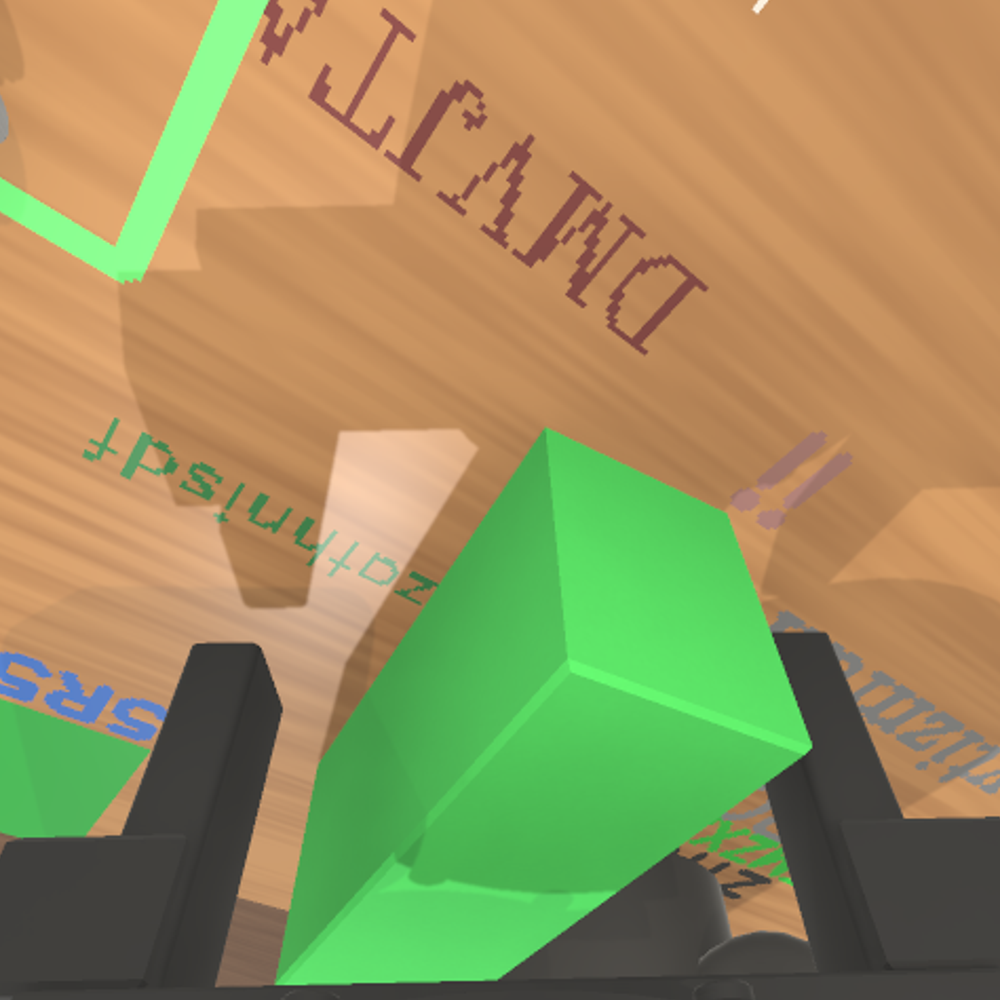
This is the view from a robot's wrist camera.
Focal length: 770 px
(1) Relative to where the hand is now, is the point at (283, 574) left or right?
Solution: Left
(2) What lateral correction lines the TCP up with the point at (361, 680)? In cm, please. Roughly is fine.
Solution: Left 3 centimeters
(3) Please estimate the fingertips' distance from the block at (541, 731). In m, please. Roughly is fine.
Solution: 0.04 meters
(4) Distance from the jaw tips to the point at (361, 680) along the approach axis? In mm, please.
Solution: 13 millimeters
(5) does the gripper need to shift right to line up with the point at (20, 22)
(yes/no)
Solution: No
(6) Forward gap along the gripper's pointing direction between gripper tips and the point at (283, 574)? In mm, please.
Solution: 14 millimeters
